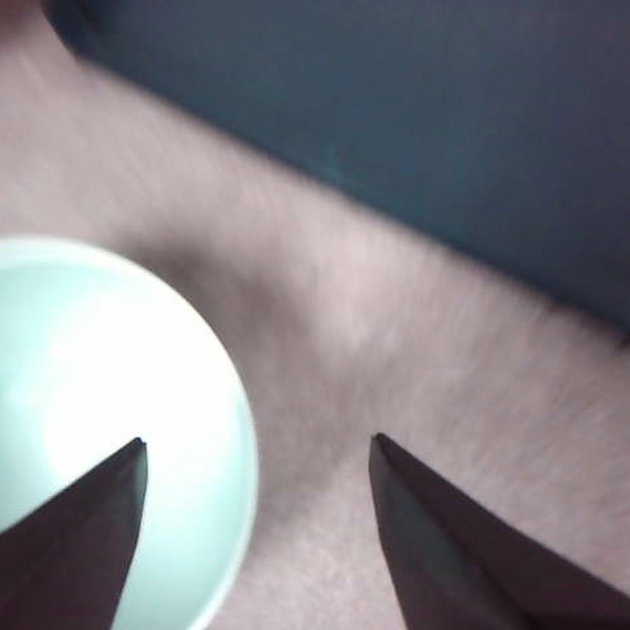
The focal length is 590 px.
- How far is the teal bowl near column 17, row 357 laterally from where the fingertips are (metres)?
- left: 0.083 metres
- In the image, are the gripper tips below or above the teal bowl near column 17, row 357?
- below
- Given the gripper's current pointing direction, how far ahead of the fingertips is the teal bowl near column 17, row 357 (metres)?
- approx. 0.080 metres
